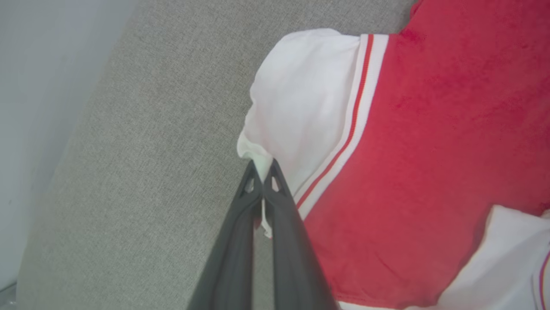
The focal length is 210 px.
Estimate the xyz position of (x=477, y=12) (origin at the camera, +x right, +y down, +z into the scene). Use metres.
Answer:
(0.142, -0.096, 0.138)

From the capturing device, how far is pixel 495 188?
0.456ft

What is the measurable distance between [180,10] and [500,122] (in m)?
0.262

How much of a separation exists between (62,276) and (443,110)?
1.261 feet

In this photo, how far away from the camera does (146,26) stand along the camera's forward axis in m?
0.187

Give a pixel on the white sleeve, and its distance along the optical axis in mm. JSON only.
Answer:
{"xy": [300, 99], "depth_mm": 149}

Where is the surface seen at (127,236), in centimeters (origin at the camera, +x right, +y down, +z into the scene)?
(-13.5, 8.1, 18.9)

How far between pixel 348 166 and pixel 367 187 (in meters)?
0.021

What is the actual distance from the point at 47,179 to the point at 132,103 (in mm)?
141

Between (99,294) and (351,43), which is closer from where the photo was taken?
(351,43)

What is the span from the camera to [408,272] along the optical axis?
146 mm

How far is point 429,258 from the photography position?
0.143 m

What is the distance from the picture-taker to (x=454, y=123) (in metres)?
0.141

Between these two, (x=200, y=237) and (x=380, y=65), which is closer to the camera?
(x=380, y=65)

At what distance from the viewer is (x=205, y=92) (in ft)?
0.566

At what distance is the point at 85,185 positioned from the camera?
0.199 metres

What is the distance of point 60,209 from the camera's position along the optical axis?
0.207 m
